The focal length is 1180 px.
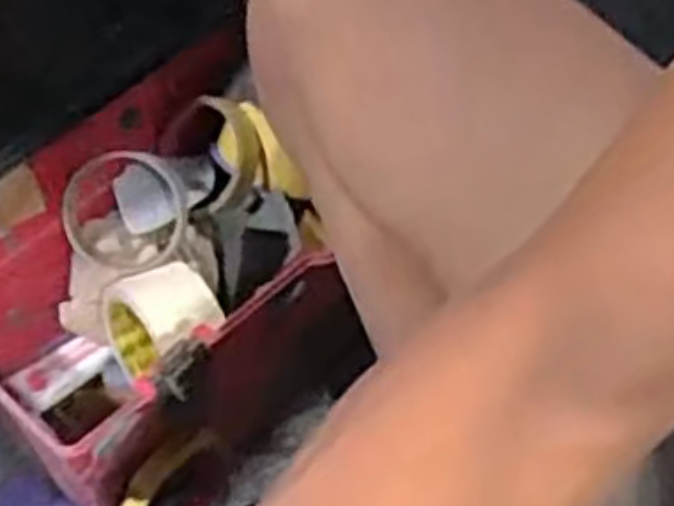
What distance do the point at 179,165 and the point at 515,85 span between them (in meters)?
0.39

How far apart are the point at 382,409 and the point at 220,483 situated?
0.44 metres

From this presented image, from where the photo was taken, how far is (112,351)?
0.82 metres

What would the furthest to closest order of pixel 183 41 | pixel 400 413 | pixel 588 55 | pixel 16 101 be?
pixel 183 41 > pixel 16 101 > pixel 588 55 > pixel 400 413

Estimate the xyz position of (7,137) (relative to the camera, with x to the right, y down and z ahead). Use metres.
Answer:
(-0.210, -0.074, 0.743)

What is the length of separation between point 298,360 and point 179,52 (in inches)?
9.03

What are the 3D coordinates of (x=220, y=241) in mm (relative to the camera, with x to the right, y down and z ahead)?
(-81, -8, 816)

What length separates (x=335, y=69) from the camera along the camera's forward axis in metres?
0.48

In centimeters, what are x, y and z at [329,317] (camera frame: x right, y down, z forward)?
(-0.5, 4.1, 75.0)

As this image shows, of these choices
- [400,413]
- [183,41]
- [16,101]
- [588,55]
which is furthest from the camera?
[183,41]

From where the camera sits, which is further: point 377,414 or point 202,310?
point 202,310

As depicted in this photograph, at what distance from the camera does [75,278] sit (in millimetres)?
802

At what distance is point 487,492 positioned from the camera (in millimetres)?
357

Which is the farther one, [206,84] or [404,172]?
[206,84]

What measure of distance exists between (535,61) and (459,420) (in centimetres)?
18.0

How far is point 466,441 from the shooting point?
0.35 m

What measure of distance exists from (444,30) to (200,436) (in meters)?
0.35

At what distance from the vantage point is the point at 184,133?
832 mm

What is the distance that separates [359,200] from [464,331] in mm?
162

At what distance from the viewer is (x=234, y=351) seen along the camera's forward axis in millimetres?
704

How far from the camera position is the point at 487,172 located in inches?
19.50

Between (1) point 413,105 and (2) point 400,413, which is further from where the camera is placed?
(1) point 413,105

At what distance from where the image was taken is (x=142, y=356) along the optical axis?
81.7 cm
